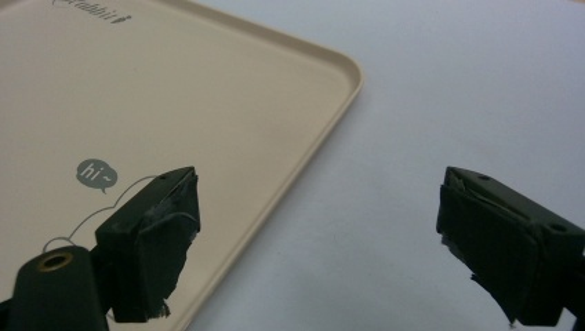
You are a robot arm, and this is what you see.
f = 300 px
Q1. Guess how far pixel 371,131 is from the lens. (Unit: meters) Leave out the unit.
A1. 0.21

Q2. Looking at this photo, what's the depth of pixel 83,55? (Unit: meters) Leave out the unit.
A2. 0.26

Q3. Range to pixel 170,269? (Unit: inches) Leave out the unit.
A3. 3

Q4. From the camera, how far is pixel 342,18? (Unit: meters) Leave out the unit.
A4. 0.30

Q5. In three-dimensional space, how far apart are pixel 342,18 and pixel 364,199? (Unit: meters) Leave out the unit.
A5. 0.20

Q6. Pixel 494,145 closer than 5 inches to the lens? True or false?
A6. false

